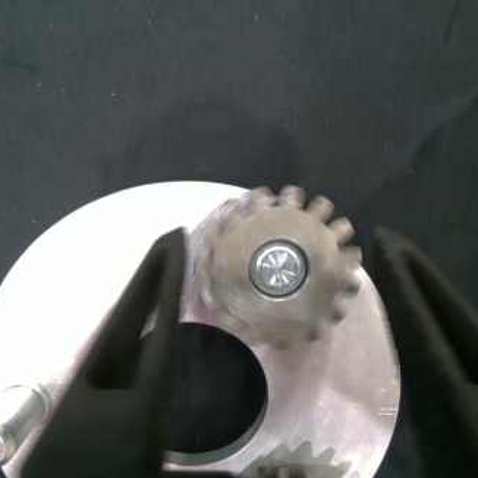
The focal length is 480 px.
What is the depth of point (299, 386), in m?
0.145
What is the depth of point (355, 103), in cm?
14.6
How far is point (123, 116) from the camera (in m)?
0.147
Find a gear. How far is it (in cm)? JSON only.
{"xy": [276, 263], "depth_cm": 11.4}
